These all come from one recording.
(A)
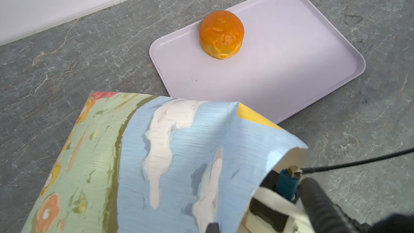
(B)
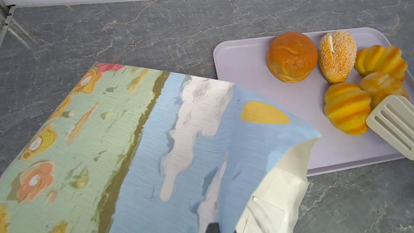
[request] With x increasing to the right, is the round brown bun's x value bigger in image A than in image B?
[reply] No.
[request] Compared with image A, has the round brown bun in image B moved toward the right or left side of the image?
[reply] Right.
